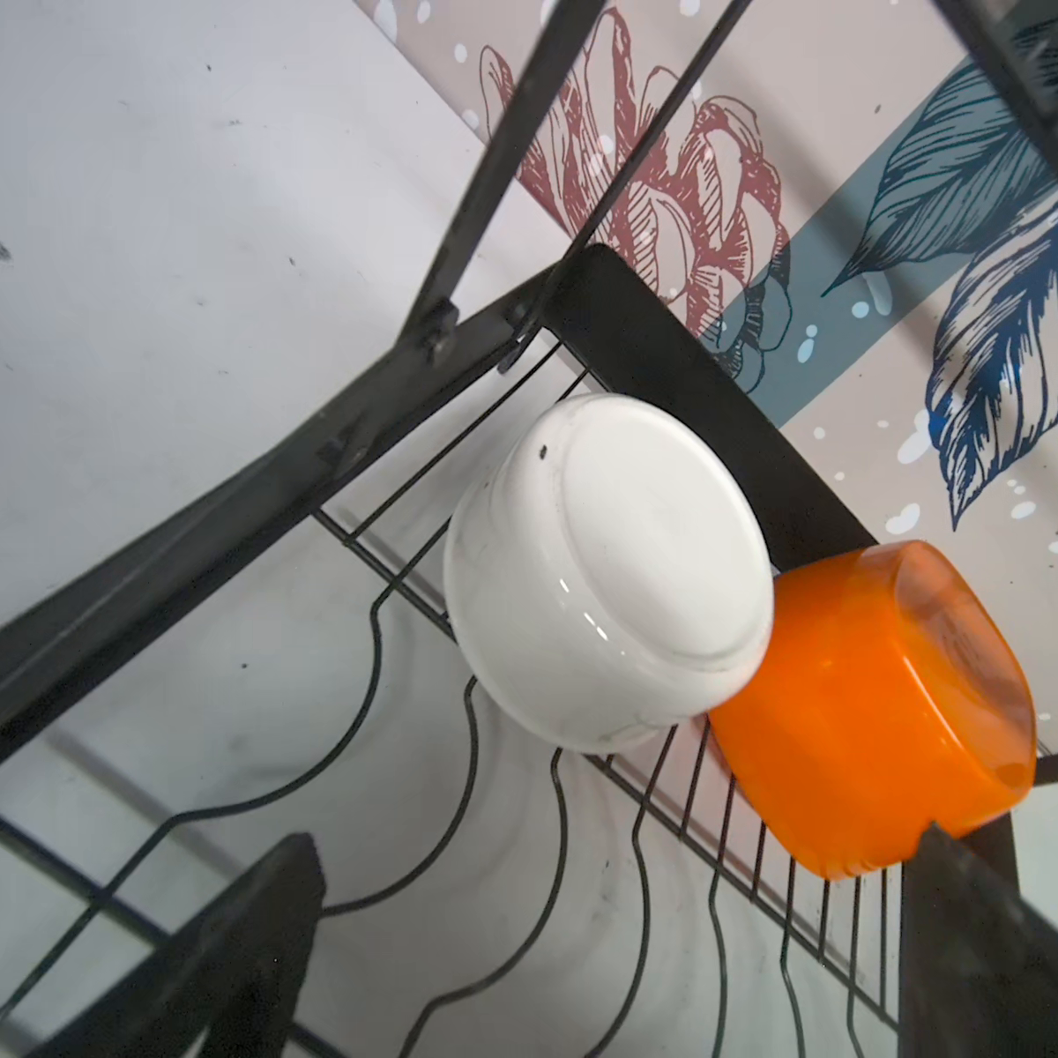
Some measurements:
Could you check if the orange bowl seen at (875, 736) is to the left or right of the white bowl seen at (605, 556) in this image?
right

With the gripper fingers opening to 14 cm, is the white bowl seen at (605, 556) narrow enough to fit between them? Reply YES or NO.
YES.

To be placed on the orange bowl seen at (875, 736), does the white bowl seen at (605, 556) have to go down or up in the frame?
down

